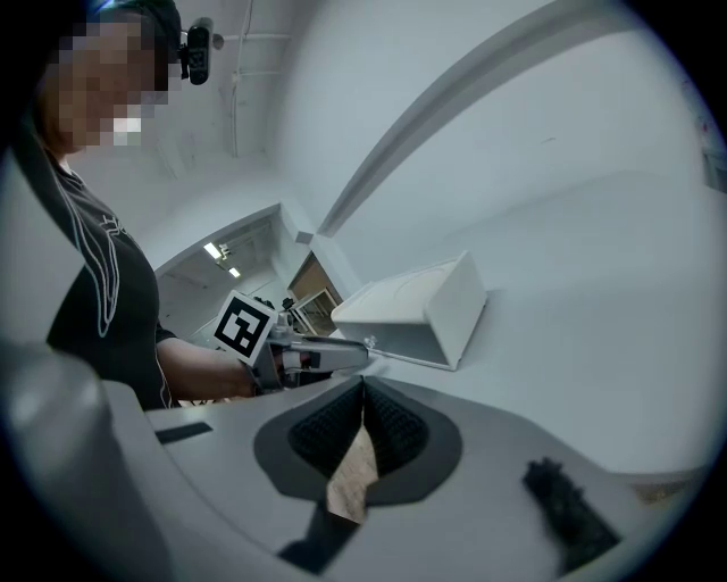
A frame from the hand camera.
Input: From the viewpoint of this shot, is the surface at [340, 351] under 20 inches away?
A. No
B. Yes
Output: B
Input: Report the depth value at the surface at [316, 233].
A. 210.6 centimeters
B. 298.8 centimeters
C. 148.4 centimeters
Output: A
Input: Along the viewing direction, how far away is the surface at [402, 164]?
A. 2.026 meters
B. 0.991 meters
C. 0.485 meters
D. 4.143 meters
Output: B
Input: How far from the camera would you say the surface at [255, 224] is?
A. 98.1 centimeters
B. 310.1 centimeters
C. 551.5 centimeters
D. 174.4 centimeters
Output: B
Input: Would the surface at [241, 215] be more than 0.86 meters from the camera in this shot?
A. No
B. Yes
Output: B
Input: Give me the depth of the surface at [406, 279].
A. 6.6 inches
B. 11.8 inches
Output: B
